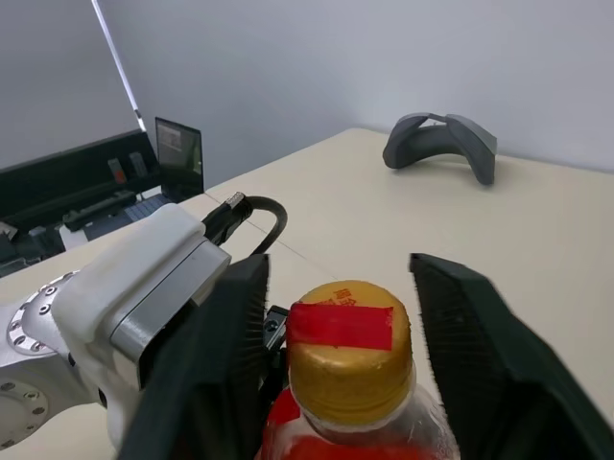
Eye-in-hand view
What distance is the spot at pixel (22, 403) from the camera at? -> About 18.7 cm.
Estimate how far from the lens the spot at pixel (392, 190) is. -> About 55.6 cm.
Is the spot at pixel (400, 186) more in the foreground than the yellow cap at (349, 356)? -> Nope.
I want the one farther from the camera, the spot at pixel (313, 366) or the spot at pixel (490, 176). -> The spot at pixel (490, 176).
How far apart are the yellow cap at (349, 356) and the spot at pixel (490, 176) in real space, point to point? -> About 48.6 cm.
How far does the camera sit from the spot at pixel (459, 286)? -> About 7.5 cm.
